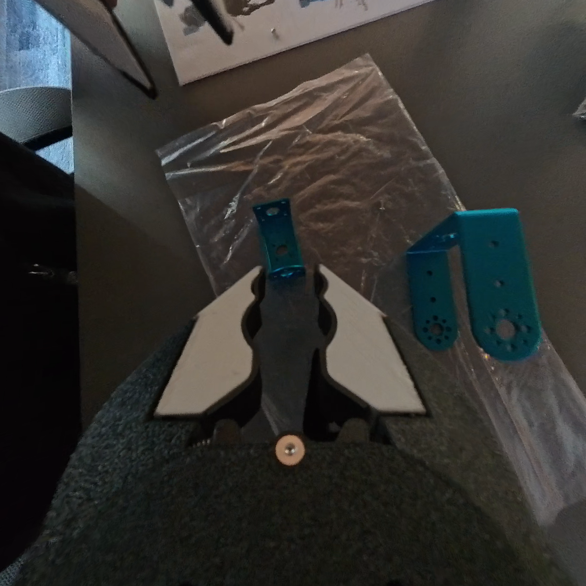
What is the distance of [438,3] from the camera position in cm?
18.9

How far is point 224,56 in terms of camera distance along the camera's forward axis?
192mm

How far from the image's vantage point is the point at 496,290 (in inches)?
3.98

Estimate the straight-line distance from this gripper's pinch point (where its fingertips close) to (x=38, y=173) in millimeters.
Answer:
223

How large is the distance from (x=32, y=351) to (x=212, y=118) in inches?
7.96

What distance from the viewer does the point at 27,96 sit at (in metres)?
0.332

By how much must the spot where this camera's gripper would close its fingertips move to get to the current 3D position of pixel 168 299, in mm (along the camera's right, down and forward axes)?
(-83, 19, 14)

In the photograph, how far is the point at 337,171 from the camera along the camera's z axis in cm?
17.3

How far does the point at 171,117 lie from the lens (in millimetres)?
187

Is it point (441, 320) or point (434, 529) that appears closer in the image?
point (434, 529)

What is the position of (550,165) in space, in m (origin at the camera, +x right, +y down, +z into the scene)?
(0.173, -0.086, 0.165)

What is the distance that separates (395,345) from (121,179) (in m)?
0.215

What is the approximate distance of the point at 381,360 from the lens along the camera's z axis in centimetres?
7.6

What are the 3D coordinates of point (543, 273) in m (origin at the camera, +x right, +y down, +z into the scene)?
(0.158, -0.012, 0.155)

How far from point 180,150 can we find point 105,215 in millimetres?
72

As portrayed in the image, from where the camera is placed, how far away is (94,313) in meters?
0.168

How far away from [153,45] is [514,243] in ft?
0.946

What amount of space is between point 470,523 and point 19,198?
27.4 centimetres

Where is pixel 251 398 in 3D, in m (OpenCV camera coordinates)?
(-0.012, 0.031, 0.073)

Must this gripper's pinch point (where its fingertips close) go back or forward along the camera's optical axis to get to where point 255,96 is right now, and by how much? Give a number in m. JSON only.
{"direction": "forward", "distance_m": 0.034}

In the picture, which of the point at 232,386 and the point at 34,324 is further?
the point at 34,324

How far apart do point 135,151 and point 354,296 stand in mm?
197

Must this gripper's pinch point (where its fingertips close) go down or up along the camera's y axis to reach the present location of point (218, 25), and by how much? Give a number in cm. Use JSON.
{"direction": "up", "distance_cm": 11.7}

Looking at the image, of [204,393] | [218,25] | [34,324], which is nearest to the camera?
[204,393]

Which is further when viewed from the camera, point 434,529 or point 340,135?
point 340,135

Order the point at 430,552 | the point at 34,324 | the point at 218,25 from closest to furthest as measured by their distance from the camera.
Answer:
the point at 430,552 < the point at 218,25 < the point at 34,324

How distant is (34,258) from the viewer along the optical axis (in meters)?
0.164
